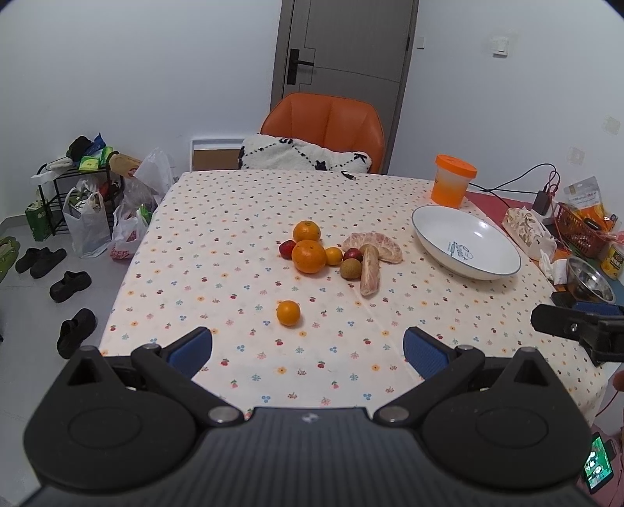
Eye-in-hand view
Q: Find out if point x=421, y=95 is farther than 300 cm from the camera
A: No.
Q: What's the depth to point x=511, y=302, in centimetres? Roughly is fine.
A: About 36 cm.
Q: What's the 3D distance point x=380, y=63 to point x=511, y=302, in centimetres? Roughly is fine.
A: About 179 cm.
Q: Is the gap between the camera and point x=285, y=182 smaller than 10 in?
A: No.
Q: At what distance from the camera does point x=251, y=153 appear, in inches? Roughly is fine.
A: About 38 in.
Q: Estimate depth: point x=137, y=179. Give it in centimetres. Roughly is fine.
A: About 148 cm.
